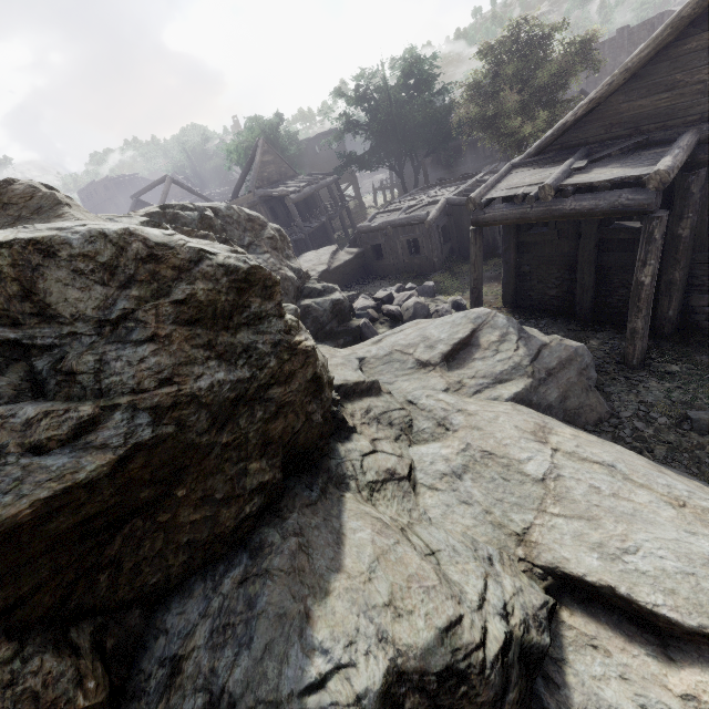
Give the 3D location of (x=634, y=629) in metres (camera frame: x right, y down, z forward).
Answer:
(2.95, 2.90, 3.74)

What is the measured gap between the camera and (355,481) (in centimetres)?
527

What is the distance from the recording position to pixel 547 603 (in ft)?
13.0

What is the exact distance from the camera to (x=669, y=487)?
5.12 m

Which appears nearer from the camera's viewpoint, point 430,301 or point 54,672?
point 54,672

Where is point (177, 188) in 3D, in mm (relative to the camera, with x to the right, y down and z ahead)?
(-24346, -22819, 48844)

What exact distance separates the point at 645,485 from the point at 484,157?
41330 millimetres

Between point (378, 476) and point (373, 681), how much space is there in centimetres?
286

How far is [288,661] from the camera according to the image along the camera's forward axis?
111 inches

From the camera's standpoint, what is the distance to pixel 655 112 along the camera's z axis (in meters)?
8.51

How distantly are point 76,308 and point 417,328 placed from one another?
27.9 feet

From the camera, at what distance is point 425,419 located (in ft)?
23.3

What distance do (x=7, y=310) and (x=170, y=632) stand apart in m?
3.06

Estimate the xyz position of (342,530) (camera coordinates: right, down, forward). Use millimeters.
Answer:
(-136, 2047, 4133)

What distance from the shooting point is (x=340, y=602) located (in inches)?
128

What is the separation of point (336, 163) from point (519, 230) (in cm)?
3808

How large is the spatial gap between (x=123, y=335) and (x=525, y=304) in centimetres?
1323

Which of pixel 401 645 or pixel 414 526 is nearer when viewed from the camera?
pixel 401 645

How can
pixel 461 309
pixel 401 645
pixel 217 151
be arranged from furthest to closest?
pixel 217 151
pixel 461 309
pixel 401 645

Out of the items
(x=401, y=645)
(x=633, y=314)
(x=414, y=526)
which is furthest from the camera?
(x=633, y=314)

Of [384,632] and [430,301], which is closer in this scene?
[384,632]

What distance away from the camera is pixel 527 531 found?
4785 millimetres

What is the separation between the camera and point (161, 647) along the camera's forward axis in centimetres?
299
